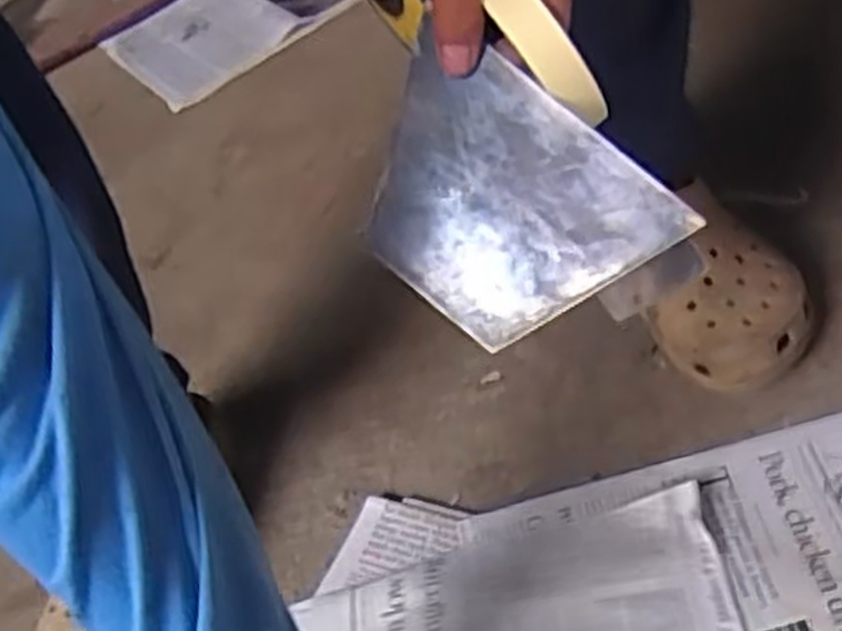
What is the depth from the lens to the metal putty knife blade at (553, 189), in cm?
41.2
